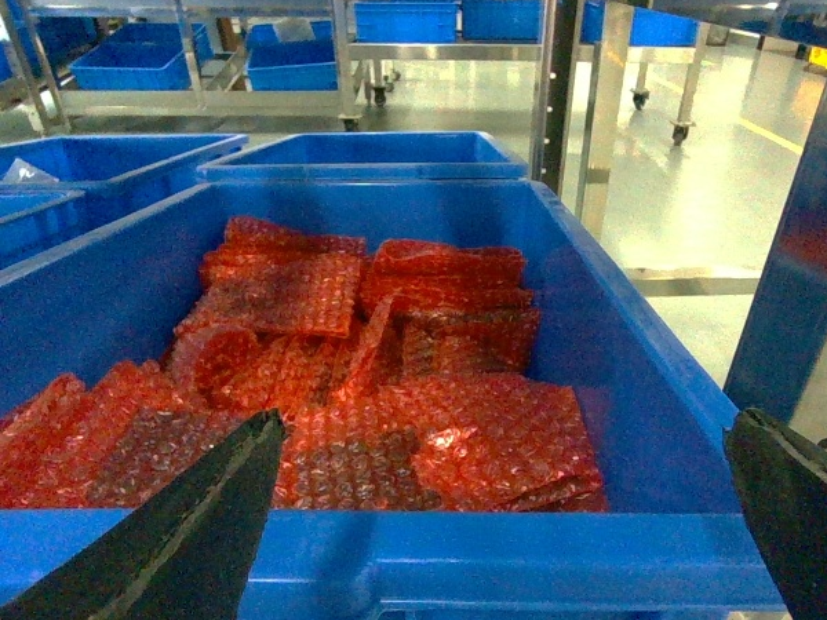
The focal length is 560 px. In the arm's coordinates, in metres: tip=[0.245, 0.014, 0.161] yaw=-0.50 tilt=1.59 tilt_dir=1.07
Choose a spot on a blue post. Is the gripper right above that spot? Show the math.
Blue post: pixel (813, 234)
Going straight down, the gripper lands at: (488, 589)
Error right in the picture ≈ 0.137 m
Error up in the picture ≈ 0.133 m
Picture right, in the arm's axes = (cos(yaw), sin(yaw)) = (cos(-0.50), sin(-0.50)) = (0.878, -0.479)
Picture up, in the arm's axes = (-sin(yaw), cos(yaw)) = (0.479, 0.878)
Move = error right · picture right + error up · picture up = 0.137 · (0.878, -0.479) + 0.133 · (0.479, 0.878) = (0.184, 0.051) m
Goal = tip + move = (0.245, 0.014) + (0.184, 0.051) = (0.429, 0.065) m
Distance to move = √(0.184² + 0.051²) = 0.191 m
Lined up (within 0.02 m)? 0.191 ≥ 0.02, so no
